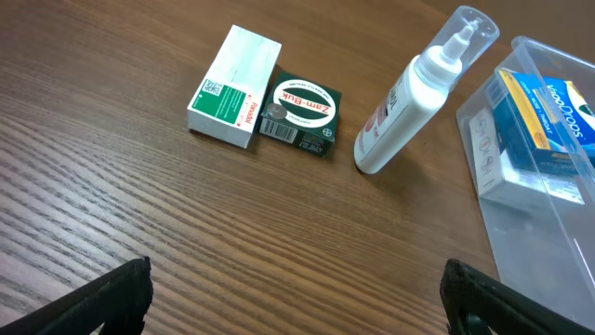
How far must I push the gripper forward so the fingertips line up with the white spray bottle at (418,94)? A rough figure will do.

About 13 cm.

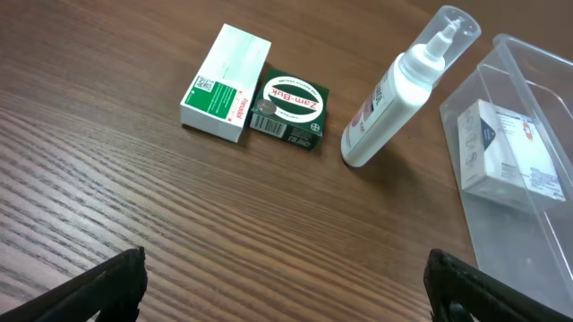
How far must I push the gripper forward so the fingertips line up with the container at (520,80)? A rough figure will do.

About 19 cm.

